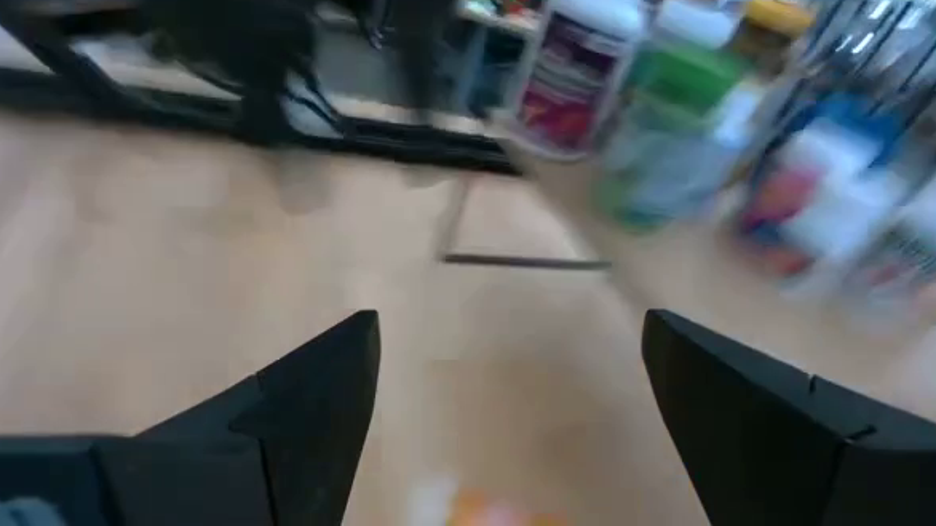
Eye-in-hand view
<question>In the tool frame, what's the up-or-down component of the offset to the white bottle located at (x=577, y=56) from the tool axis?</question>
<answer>I'd say 2.0 inches up.</answer>
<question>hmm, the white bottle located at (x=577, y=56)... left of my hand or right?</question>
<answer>My answer: right.</answer>
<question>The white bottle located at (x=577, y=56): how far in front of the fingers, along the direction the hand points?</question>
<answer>Approx. 9.2 inches.</answer>
